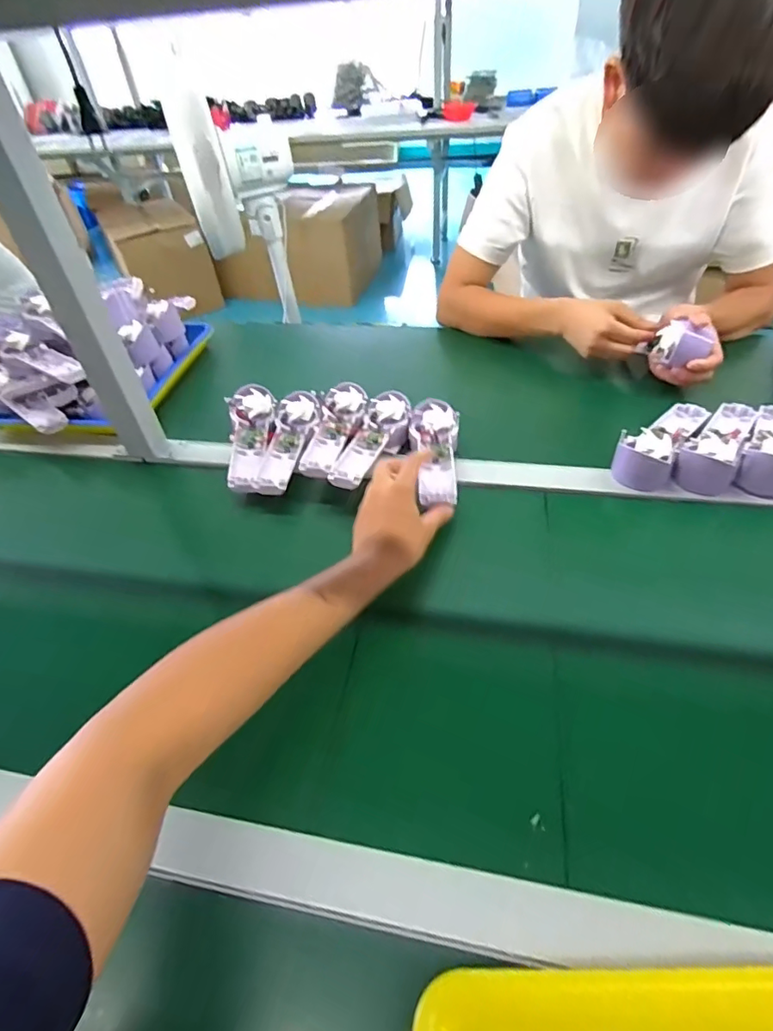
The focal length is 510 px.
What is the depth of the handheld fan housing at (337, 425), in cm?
67.7
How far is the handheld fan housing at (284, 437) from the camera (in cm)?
66.5
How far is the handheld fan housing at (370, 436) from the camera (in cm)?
65.5
